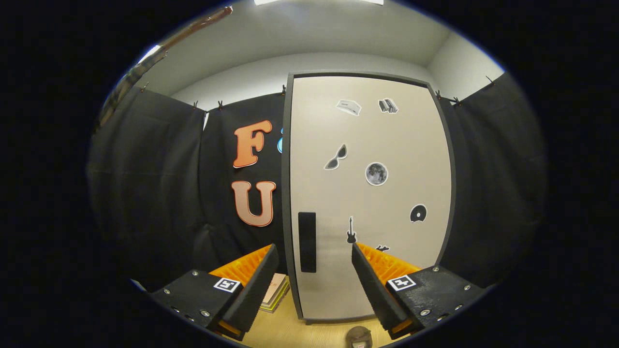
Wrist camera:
need distance point (316,120) to point (259,80)
Answer in mm.
Answer:
1558 mm
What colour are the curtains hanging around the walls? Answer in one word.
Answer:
Black
Report the depth value at the spot near (372,145). Answer in mm.
Answer:
265 mm
distance from camera to the black vertical handle near (307,241) in mm?
Answer:
266 mm
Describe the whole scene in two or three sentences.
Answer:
A wide fisheye view shows a tall, pale door or cabinet front with a dark frame, decorated with several small stickers. Dark fabric hangs on both sides, with large orange-toned letters on the left. Two gripper fingers with orange inner parts reach in from the bottom, above a light brown surface.
Measure the spot near (372,145) to the black vertical handle near (307,241), straight line. Answer in mm.
Answer:
232 mm
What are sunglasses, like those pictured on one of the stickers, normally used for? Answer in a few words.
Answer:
Shielding the eyes from sunlight
